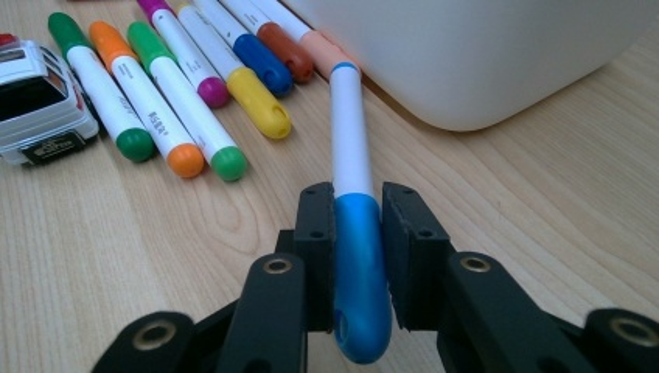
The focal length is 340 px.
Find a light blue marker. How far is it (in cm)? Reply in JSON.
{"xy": [352, 146], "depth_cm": 13.1}
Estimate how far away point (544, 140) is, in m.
0.18
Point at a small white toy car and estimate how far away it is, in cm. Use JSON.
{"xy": [36, 106], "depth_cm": 14.3}
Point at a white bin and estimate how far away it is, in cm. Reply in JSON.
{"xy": [481, 53], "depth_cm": 13.1}
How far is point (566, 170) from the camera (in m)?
0.17
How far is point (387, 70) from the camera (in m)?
0.17
